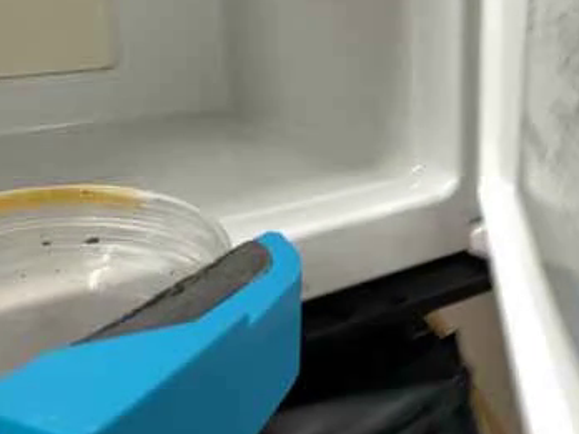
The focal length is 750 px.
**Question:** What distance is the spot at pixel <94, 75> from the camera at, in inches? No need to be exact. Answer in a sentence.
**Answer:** The camera is separated from the spot at pixel <94, 75> by 20 inches.

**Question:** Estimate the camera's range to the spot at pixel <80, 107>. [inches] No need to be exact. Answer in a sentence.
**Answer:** The distance from the camera to the spot at pixel <80, 107> is 21 inches.

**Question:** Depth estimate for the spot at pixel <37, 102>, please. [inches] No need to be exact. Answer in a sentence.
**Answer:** The camera is separated from the spot at pixel <37, 102> by 20 inches.

